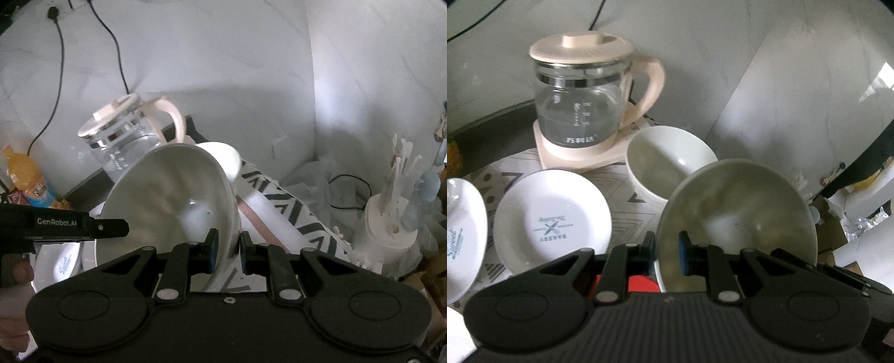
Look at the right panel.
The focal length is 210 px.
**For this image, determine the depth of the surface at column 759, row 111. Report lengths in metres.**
0.792 m

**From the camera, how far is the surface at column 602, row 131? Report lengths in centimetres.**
30.2 cm

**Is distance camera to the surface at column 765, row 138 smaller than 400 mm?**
No

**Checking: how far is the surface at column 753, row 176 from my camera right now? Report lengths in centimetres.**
18.5 cm

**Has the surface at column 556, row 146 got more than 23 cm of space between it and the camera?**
Yes

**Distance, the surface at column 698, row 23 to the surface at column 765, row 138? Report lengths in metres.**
0.566 m

